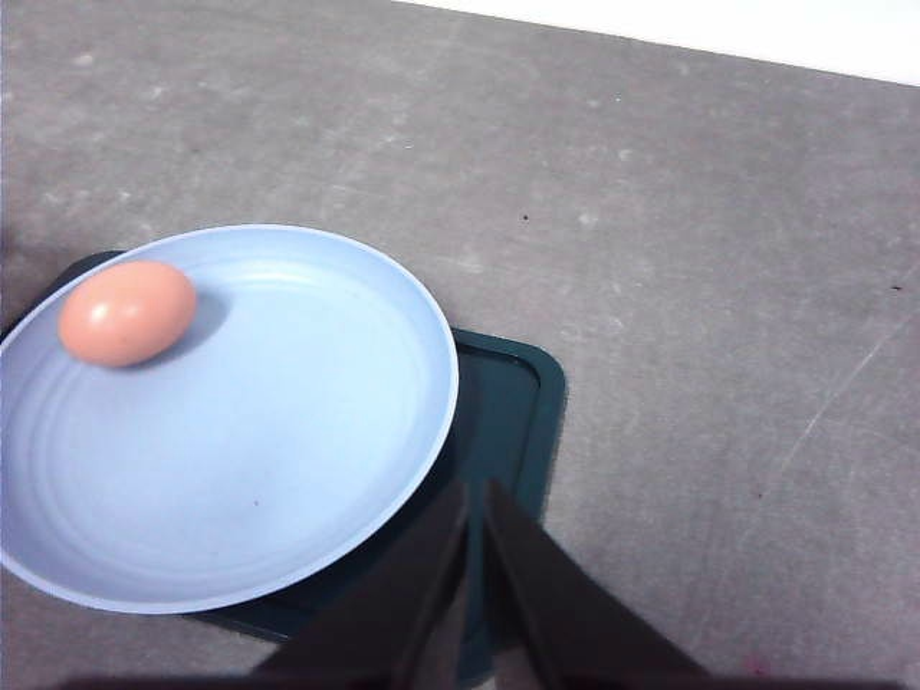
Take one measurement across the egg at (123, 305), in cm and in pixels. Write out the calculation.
Physical size ≈ 4.3 cm
Edges: (105, 269), (150, 358)
Size in the image = sqrt((150 - 105)^2 + (358 - 269)^2) = 100 px
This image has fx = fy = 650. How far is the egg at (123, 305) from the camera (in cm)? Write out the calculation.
Depth = focal length * physical size / size in the image = 650 * 4.3 / 100 = 27.9 cm
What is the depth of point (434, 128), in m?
0.475
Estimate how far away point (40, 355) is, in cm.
29.1
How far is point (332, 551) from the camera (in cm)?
22.7
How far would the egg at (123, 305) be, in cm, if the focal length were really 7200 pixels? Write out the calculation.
Depth = focal length * physical size / size in the image = 7200 * 4.3 / 100 = 309.6 cm
